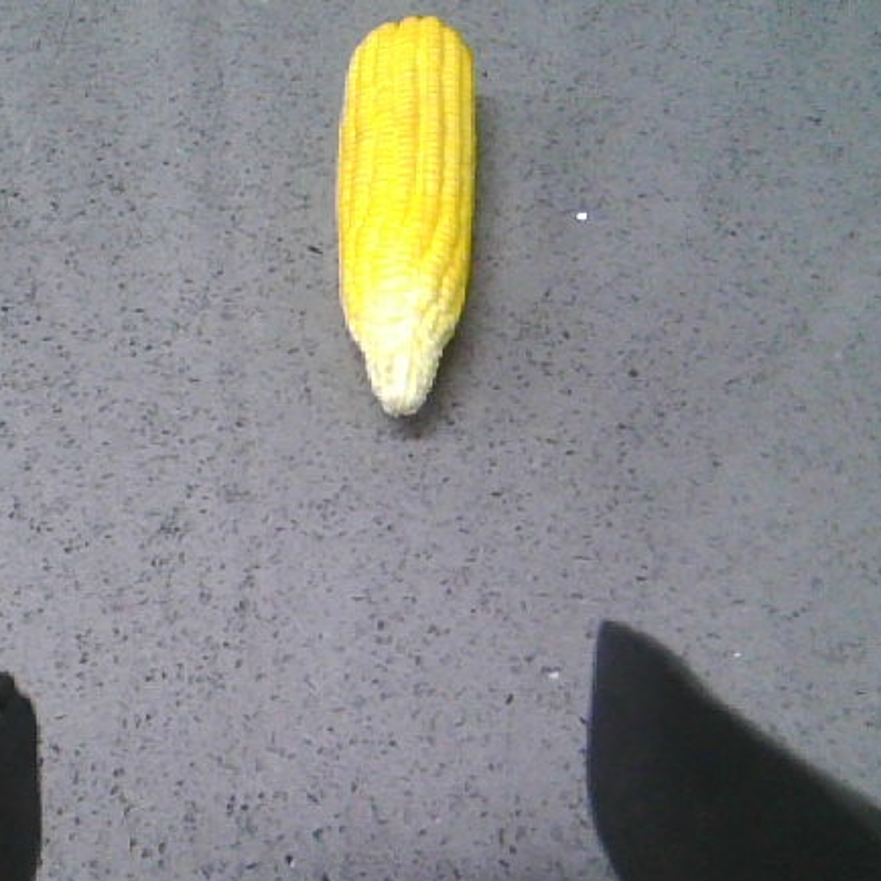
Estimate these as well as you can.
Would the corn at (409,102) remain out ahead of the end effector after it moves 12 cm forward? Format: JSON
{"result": true}
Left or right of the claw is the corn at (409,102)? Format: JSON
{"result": "right"}
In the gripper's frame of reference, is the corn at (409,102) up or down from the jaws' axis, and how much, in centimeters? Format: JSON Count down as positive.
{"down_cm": -6.6}
